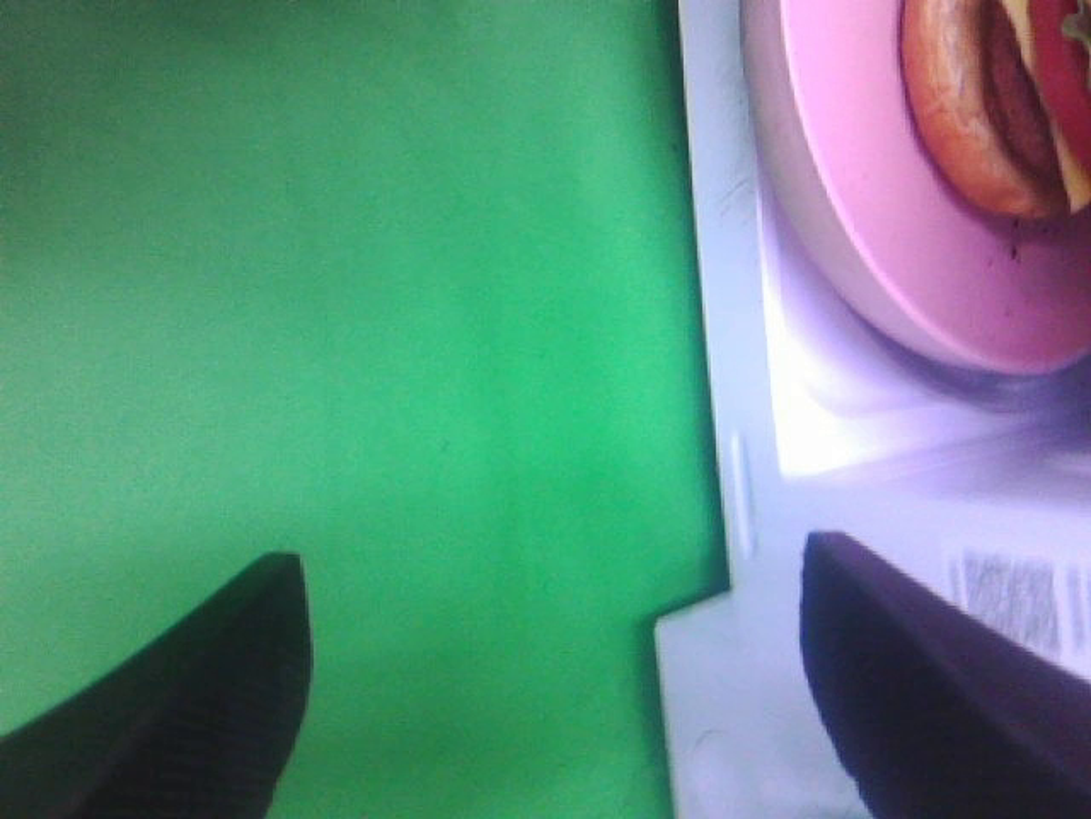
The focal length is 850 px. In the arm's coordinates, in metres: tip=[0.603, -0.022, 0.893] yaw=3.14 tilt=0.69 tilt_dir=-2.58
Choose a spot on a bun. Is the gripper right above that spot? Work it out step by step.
Bun: at (945, 33)
Where the gripper would land: (256, 487)
Error right in the picture ≈ 0.180 m
Error up in the picture ≈ 0.133 m
Picture right, in the arm's axes = (cos(yaw), sin(yaw)) = (cos(3.14), sin(3.14)) = (-1.000, 0.002)
Picture up, in the arm's axes = (-sin(yaw), cos(yaw)) = (-0.002, -1.000)
Move = error right × picture right + error up × picture up = 0.180 × (-1.000, 0.002) + 0.133 × (-0.002, -1.000) = (-0.180, -0.133) m
Target = tip + move = (0.603, -0.022) + (-0.180, -0.133) = (0.423, -0.155) m
Length of the move = √((-0.180)² + (-0.133)²) = 0.224 m
Lined up (within 0.02 m)? 0.224 ≥ 0.02, so no
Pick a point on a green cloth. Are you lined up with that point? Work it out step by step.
Green cloth: at (350, 302)
Where the gripper would land: (256, 487)
Error right in the picture ≈ 0.025 m
Error up in the picture ≈ 0.049 m
Picture right, in the arm's axes = (cos(yaw), sin(yaw)) = (cos(3.14), sin(3.14)) = (-1.000, 0.002)
Picture up, in the arm's axes = (-sin(yaw), cos(yaw)) = (-0.002, -1.000)
Move = error right × picture right + error up × picture up = 0.025 × (-1.000, 0.002) + 0.049 × (-0.002, -1.000) = (-0.025, -0.049) m
Target = tip + move = (0.603, -0.022) + (-0.025, -0.049) = (0.578, -0.071) m
Length of the move = √((-0.025)² + (-0.049)²) = 0.055 m
Lined up (within 0.02 m)? 0.055 ≥ 0.02, so no
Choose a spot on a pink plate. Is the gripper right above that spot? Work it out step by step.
Pink plate: at (982, 290)
Where the gripper would land: (256, 487)
Error right in the picture ≈ 0.213 m
Error up in the picture ≈ 0.058 m
Picture right, in the arm's axes = (cos(yaw), sin(yaw)) = (cos(3.14), sin(3.14)) = (-1.000, 0.002)
Picture up, in the arm's axes = (-sin(yaw), cos(yaw)) = (-0.002, -1.000)
Move = error right × picture right + error up × picture up = 0.213 × (-1.000, 0.002) + 0.058 × (-0.002, -1.000) = (-0.213, -0.058) m
Target = tip + move = (0.603, -0.022) + (-0.213, -0.058) = (0.390, -0.080) m
Length of the move = √((-0.213)² + (-0.058)²) = 0.221 m
Lined up (within 0.02 m)? 0.221 ≥ 0.02, so no
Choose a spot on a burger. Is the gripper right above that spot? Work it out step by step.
Burger: at (994, 69)
Where the gripper would land: (256, 487)
Error right in the picture ≈ 0.188 m
Error up in the picture ≈ 0.121 m
Picture right, in the arm's axes = (cos(yaw), sin(yaw)) = (cos(3.14), sin(3.14)) = (-1.000, 0.002)
Picture up, in the arm's axes = (-sin(yaw), cos(yaw)) = (-0.002, -1.000)
Move = error right × picture right + error up × picture up = 0.188 × (-1.000, 0.002) + 0.121 × (-0.002, -1.000) = (-0.188, -0.121) m
Target = tip + move = (0.603, -0.022) + (-0.188, -0.121) = (0.415, -0.143) m
Length of the move = √((-0.188)² + (-0.121)²) = 0.224 m
Lined up (within 0.02 m)? 0.224 ≥ 0.02, so no
